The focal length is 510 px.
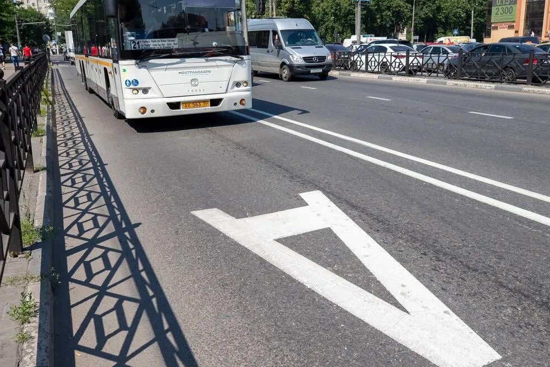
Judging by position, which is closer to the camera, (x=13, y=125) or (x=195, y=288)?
(x=195, y=288)

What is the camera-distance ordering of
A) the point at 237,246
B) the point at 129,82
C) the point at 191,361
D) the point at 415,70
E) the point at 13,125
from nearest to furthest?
the point at 191,361
the point at 237,246
the point at 13,125
the point at 129,82
the point at 415,70

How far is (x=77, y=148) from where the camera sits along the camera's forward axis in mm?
8616

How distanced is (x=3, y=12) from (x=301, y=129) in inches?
1872

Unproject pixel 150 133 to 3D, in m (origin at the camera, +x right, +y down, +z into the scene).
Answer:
(-2.36, -0.94, 9.79)

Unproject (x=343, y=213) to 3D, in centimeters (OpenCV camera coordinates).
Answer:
(66, 29, 490)

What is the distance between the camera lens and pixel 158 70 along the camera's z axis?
9.32 meters

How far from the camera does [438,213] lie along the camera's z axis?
188 inches

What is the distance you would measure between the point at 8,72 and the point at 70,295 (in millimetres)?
37150

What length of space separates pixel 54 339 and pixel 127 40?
702 centimetres

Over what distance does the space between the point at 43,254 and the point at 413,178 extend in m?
3.96

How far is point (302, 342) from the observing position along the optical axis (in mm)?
2942

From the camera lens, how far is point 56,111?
1408 centimetres

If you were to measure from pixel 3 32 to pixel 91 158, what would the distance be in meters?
48.7

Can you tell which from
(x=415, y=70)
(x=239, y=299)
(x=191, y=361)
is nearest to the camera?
(x=191, y=361)

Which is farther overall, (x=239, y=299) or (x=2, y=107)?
(x=2, y=107)

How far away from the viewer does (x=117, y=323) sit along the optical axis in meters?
3.24

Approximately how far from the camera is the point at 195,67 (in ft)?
31.1

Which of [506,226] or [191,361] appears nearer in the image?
[191,361]

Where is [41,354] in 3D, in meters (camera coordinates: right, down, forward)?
(-1.20, 0.87, 2.72)

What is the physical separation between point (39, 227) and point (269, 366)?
264 centimetres

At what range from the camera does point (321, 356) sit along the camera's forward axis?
9.20ft

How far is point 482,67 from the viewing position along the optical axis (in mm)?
19476
